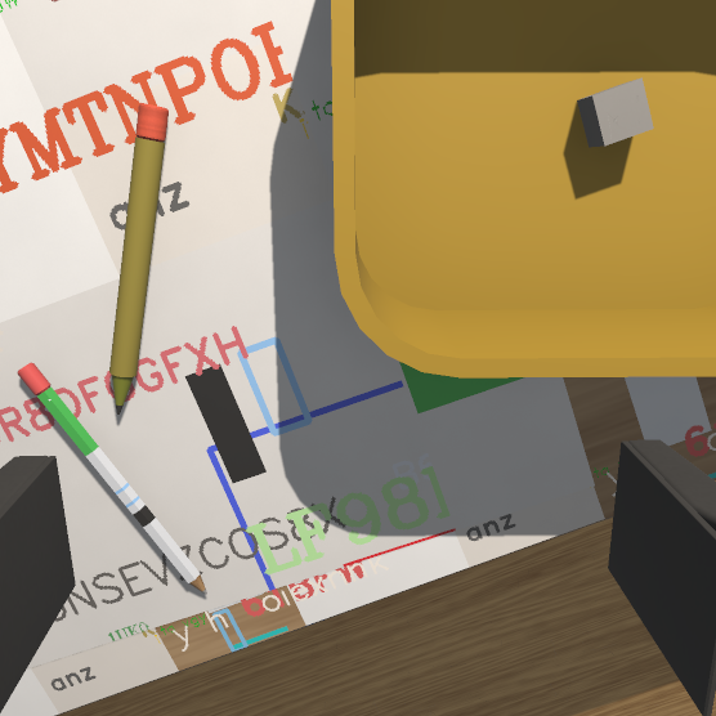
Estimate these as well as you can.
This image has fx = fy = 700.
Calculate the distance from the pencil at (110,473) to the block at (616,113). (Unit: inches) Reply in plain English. The pencil at (110,473) and the block at (616,113) are 11.0 inches apart.
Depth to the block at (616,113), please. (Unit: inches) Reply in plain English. Seen from the camera, the block at (616,113) lies at a depth of 11.3 inches.
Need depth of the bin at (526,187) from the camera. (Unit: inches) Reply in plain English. The depth of the bin at (526,187) is 12.3 inches.
